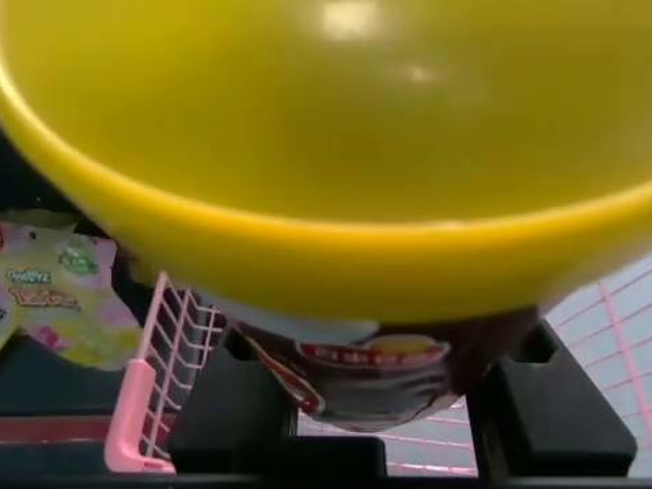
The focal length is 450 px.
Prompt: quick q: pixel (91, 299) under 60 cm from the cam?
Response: yes

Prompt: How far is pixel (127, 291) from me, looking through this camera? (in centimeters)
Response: 44.8 cm

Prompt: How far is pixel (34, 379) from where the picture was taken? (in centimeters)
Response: 54.0 cm

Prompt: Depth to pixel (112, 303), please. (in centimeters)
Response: 44.5 cm

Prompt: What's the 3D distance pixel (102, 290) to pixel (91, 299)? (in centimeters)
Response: 2.2 cm

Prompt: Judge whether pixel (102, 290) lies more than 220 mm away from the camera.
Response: yes

